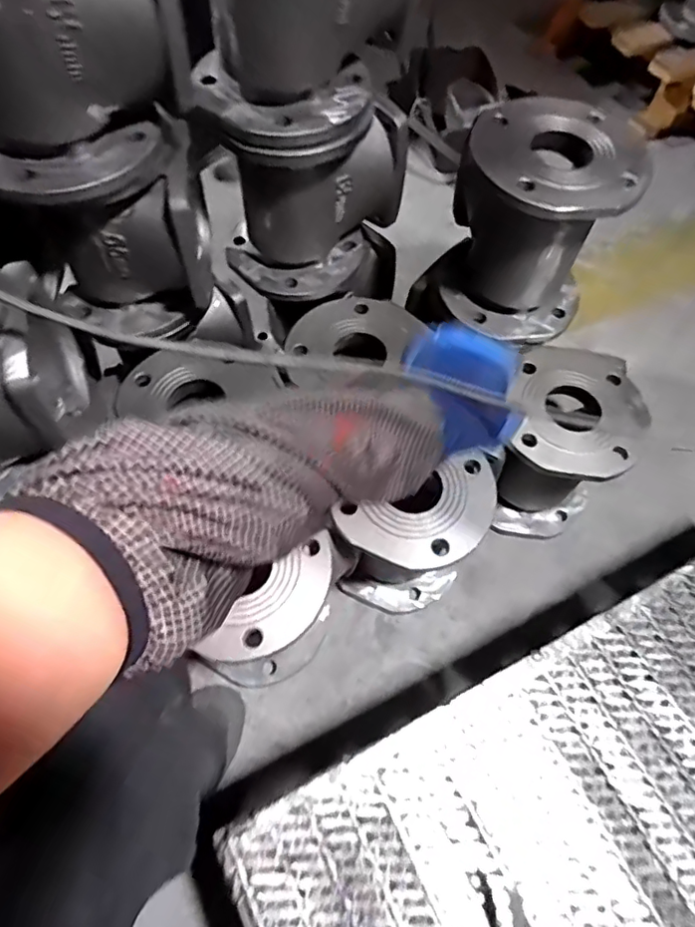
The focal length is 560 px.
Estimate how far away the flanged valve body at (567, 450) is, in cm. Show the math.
Opposite edges: (581, 349), (544, 540)
Real size ≈ 25.8 cm
Size in pixels = √((581 - 544)² + (540 - 349)²) = 195 px
Distance = focal length · real size / size in pixels = 560 · 25.8 / 195 = 74.1 cm
